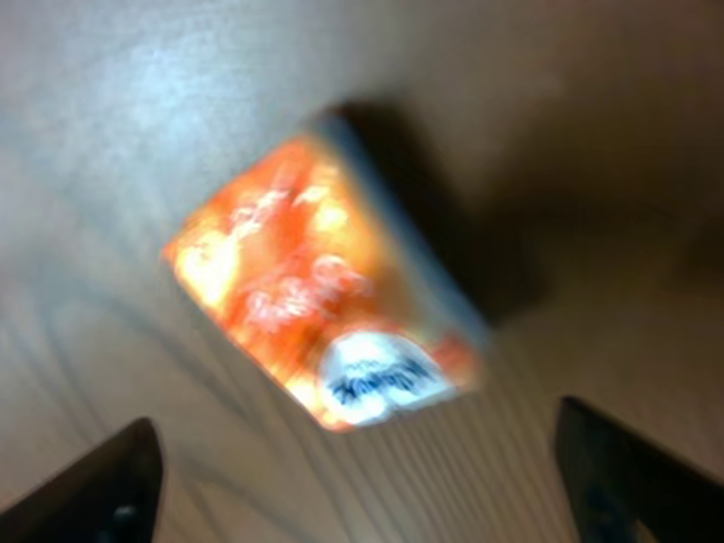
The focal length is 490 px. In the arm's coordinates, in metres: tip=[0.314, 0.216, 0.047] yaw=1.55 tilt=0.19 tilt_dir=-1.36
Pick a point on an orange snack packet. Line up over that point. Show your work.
Orange snack packet: pixel (308, 269)
Going straight down, the gripper lands at: (363, 361)
Error right in the picture ≈ -0.013 m
Error up in the picture ≈ 0.023 m
Picture right, in the arm's axes = (cos(yaw), sin(yaw)) = (cos(1.55), sin(1.55)) = (0.021, 1.000)
Picture up, in the arm's axes = (-sin(yaw), cos(yaw)) = (-1.000, 0.021)
Move = error right × picture right + error up × picture up = -0.013 × (0.021, 1.000) + 0.023 × (-1.000, 0.021) = (-0.023, -0.013) m
Goal = tip + move = (0.314, 0.216) + (-0.023, -0.013) = (0.291, 0.203) m
Distance to move = √((-0.023)² + (-0.013)²) = 0.026 m
Already lined up (within 0.02 m)? 0.026 ≥ 0.02, so no
